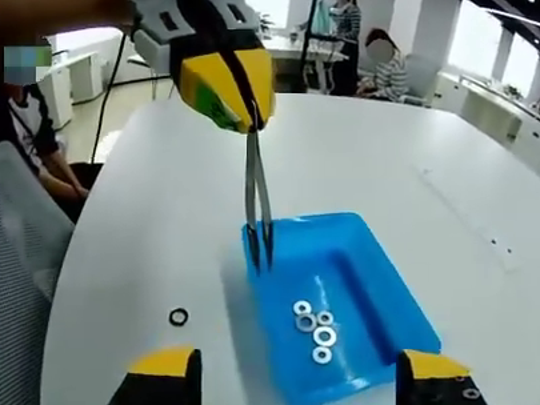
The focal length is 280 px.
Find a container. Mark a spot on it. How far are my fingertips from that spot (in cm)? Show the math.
Where the fingertips would meet: pixel (310, 356), depth ≈ 12.5 cm
Container: pixel (354, 261), depth ≈ 29.4 cm
Ahead = object depth - fingertip depth = 29.4 - 12.5 = 16.9 cm
Right of the fingertips ≈ 5.1 cm
Down from the fingertips ≈ -2.5 cm
Total distance = √(ahead² + right² + down²) = √(16.9² + 5.1² + (-2.5)²) = 17.8 cm
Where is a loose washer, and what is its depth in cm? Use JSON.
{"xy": [180, 316], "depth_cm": 23.1}
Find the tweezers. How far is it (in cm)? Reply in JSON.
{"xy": [251, 188], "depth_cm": 15.1}
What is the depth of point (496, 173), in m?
0.601
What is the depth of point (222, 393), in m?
0.186
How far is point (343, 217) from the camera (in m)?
0.289
